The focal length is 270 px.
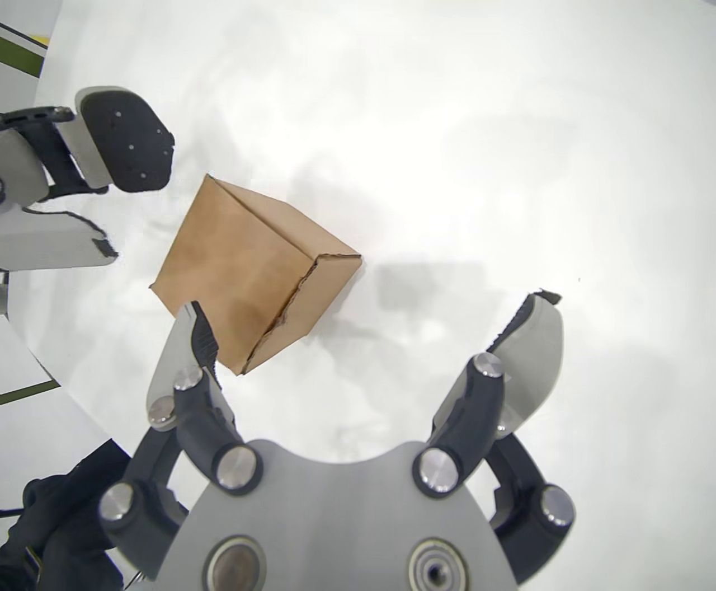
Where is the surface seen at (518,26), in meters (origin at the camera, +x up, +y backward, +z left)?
(0.161, -0.154, -0.107)

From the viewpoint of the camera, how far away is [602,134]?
0.15 meters

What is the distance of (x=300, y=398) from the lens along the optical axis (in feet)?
0.76

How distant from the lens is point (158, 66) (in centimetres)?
24.1

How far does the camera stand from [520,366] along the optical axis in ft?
0.23

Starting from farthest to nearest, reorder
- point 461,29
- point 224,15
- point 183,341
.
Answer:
1. point 224,15
2. point 461,29
3. point 183,341

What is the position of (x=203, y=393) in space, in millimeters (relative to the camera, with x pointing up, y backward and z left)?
(-31, -74, 41)

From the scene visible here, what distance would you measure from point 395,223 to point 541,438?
182 millimetres

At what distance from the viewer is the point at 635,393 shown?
15.5cm

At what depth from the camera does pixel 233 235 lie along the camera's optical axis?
138 millimetres

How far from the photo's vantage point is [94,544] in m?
0.61

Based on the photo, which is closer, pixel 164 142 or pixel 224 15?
pixel 164 142

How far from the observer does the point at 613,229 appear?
0.15 m

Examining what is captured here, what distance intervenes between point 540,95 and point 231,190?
0.19 meters

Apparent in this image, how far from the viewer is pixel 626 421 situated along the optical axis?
0.519ft

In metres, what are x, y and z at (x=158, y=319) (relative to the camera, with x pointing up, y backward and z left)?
(-0.039, -0.275, 0.201)

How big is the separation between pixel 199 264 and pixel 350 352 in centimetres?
12.4

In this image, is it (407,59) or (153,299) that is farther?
(153,299)

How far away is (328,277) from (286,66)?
0.569 ft

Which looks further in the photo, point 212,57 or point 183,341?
point 212,57

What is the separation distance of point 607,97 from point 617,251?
93 millimetres

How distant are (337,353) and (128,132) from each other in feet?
0.65

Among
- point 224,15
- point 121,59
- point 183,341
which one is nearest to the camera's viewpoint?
point 183,341
